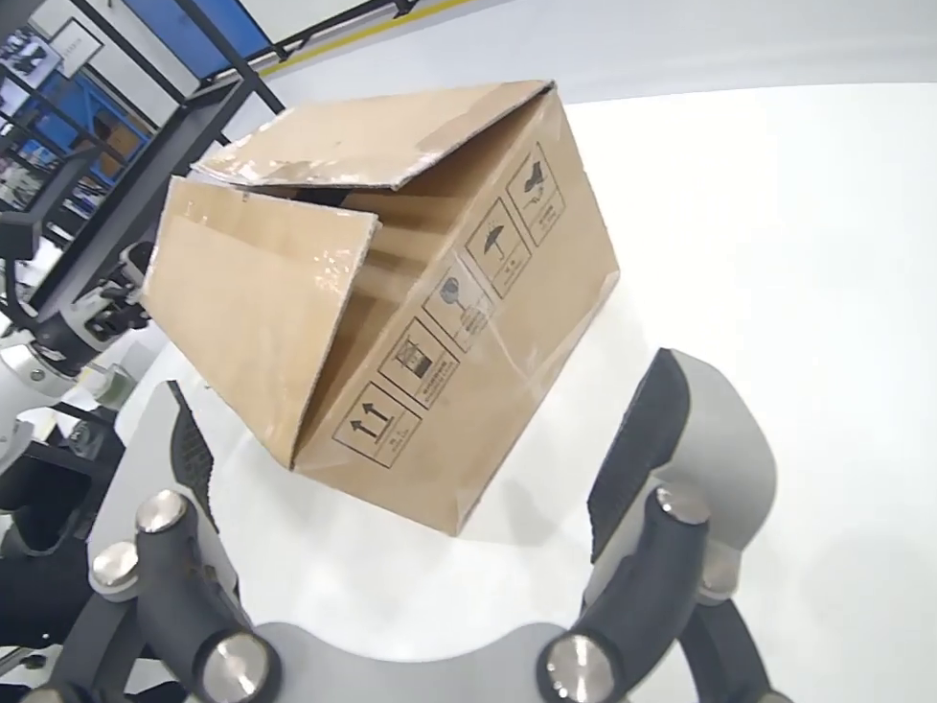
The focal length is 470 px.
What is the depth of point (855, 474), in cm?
23.0
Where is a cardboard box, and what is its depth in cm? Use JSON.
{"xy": [387, 339], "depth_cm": 22.0}
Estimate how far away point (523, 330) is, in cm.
29.2
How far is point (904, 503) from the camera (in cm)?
21.3
